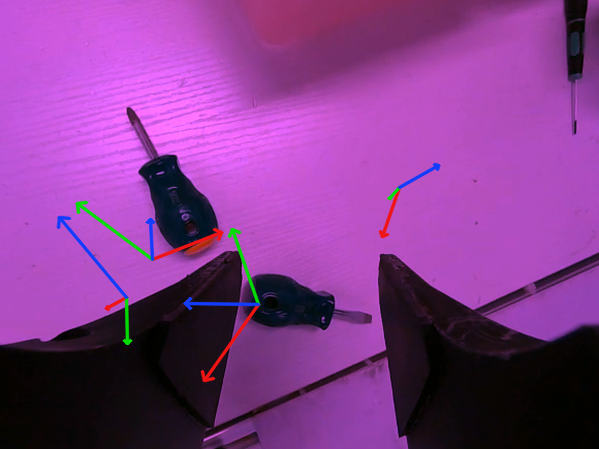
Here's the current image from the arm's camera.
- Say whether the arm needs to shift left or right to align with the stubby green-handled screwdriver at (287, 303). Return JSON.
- {"estimate": "left"}
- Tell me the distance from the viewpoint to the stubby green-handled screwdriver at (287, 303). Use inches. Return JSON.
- {"estimate_in": 10.1}
